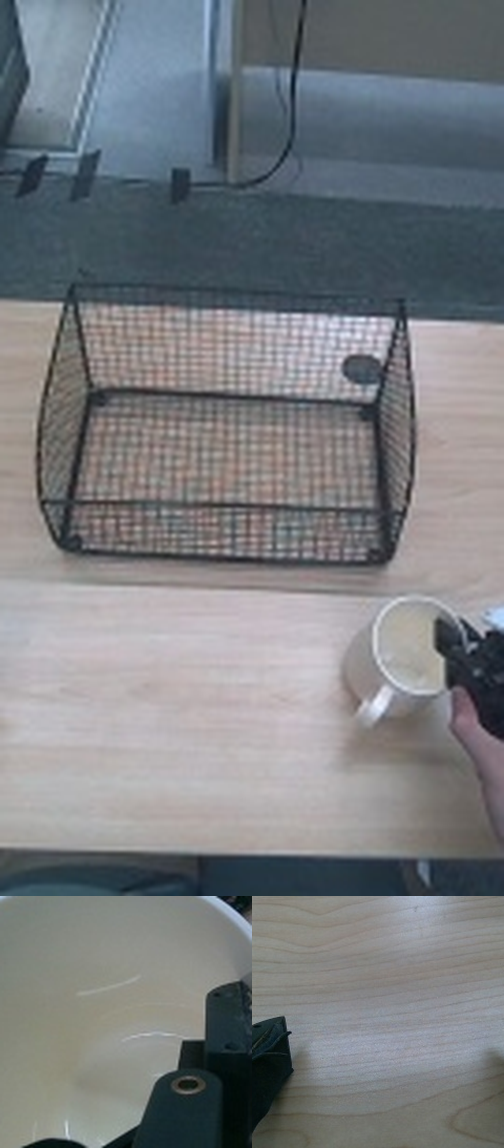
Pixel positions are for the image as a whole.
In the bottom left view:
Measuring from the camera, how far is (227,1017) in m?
0.084

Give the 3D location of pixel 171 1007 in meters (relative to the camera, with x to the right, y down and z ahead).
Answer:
(0.018, -0.006, 0.165)

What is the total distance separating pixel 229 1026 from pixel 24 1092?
0.098 m

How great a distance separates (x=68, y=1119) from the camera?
172 millimetres

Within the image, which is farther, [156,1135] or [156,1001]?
[156,1001]

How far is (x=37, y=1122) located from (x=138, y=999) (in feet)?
0.183

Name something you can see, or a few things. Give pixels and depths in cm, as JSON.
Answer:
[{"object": "mug", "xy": [58, 1042], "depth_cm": 16.9}]

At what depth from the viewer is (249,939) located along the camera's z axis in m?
0.094

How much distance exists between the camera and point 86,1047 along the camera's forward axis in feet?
0.573

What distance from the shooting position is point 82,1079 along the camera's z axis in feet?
0.576

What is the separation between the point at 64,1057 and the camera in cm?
17.3

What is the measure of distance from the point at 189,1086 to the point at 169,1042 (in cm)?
10.3

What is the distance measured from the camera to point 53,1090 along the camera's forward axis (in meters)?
0.171

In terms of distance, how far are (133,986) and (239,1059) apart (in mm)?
93

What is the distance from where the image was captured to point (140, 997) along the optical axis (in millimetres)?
165

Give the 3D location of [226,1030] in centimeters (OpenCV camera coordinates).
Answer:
(1.9, 0.2, 7.9)
